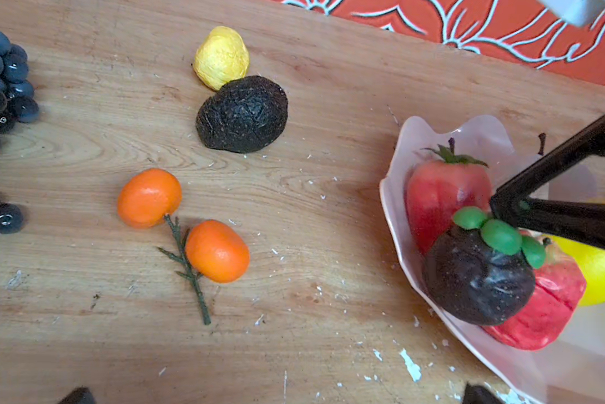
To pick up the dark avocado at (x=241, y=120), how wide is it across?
The dark avocado at (x=241, y=120): about 7.5cm.
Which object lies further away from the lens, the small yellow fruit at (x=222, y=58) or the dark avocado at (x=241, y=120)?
The small yellow fruit sits farther back.
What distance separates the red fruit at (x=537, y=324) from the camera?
25.0cm, roughly.
